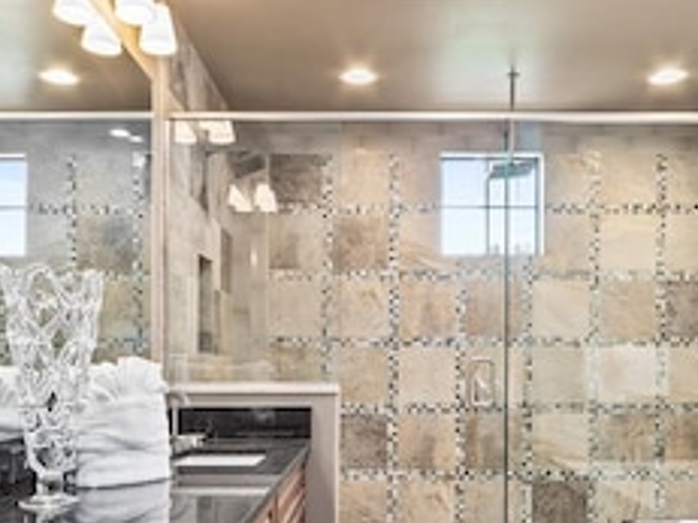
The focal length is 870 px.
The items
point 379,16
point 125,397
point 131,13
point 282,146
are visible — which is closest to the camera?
point 125,397

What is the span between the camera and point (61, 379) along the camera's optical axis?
1.82 meters

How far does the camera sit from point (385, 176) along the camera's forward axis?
4.55 meters

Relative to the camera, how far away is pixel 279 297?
4.63 m

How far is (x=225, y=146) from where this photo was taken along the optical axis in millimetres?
3893

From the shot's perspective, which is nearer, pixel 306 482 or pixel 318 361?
pixel 306 482

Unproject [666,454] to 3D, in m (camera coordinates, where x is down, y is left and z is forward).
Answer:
(0.98, -1.61, 4.19)

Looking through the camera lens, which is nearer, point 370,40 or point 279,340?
point 370,40

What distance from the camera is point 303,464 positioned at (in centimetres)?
306

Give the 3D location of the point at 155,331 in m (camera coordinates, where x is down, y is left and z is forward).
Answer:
(0.25, 0.63, 2.99)

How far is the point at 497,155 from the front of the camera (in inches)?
164

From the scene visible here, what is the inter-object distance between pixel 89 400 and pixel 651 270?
3246 mm

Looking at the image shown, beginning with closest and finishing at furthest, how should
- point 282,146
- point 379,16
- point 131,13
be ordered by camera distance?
point 131,13
point 379,16
point 282,146

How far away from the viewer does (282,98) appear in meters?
4.46

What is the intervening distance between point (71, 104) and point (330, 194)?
7.76 ft

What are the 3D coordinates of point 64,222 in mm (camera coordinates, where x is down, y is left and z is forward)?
(-81, 679, 2236)

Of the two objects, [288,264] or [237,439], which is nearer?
[237,439]

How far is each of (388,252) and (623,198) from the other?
4.20ft

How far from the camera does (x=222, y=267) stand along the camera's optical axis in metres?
4.03

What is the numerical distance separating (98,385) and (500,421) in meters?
2.82

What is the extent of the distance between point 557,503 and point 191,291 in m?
2.10

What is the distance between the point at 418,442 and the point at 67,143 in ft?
9.51

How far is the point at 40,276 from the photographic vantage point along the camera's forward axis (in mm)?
1944
